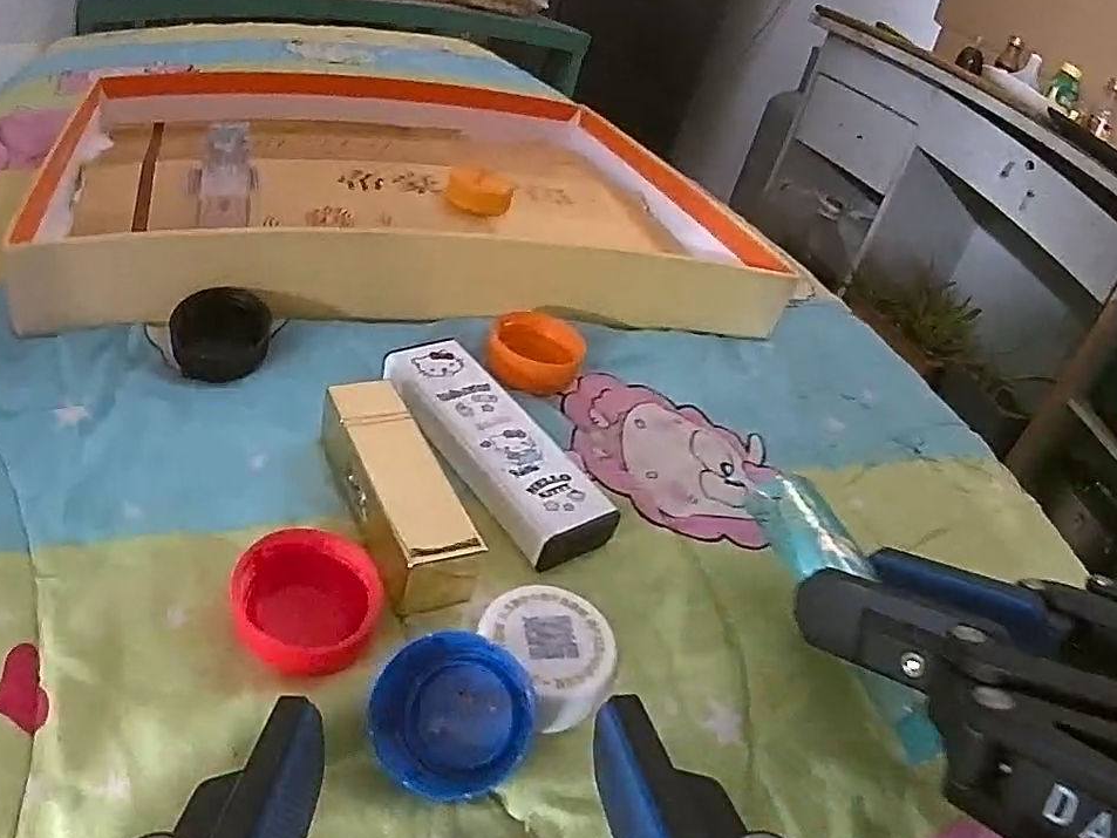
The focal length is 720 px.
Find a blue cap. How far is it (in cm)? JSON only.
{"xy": [454, 704], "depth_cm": 12.9}
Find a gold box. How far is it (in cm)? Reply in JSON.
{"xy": [421, 536], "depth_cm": 14.9}
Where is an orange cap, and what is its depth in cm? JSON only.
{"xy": [531, 351], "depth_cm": 23.0}
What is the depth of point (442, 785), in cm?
12.3
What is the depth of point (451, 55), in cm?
62.9
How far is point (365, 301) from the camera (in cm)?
22.2
